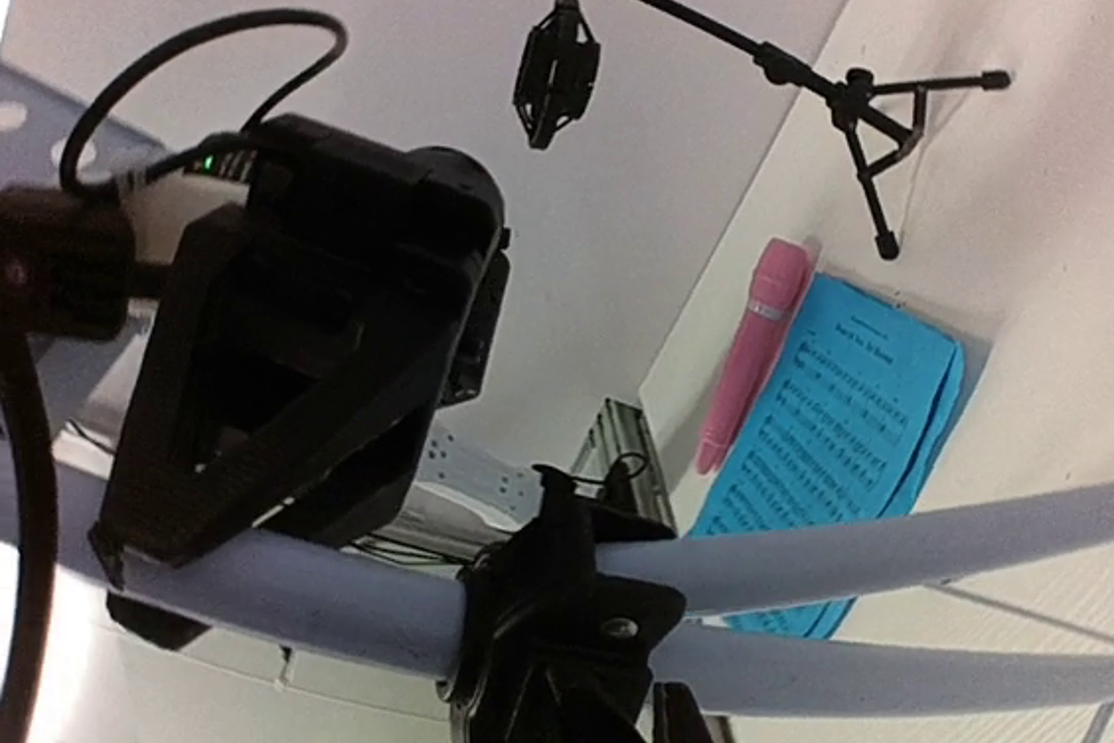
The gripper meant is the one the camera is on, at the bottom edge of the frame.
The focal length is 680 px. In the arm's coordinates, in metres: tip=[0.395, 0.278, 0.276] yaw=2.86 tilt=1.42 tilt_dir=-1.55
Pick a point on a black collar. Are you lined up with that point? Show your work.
Black collar: at (561, 617)
Going straight down, the gripper lands at: (614, 719)
Error right in the image ≈ 0.000 m
Error up in the image ≈ 0.016 m
Image right, in the arm's axes = (cos(yaw), sin(yaw)) = (cos(2.86), sin(2.86)) = (-0.961, 0.278)
Image up, in the arm's axes = (-sin(yaw), cos(yaw)) = (-0.278, -0.961)
Move = error right × image right + error up × image up = 0.000 × (-0.961, 0.278) + 0.016 × (-0.278, -0.961) = (-0.004, -0.015) m
New position = tip + move = (0.395, 0.278) + (-0.004, -0.015) = (0.391, 0.263) m
Length of the move = √((-0.004)² + (-0.015)²) = 0.016 m
Lined up (within 0.02 m)? 0.016 < 0.02, so yes
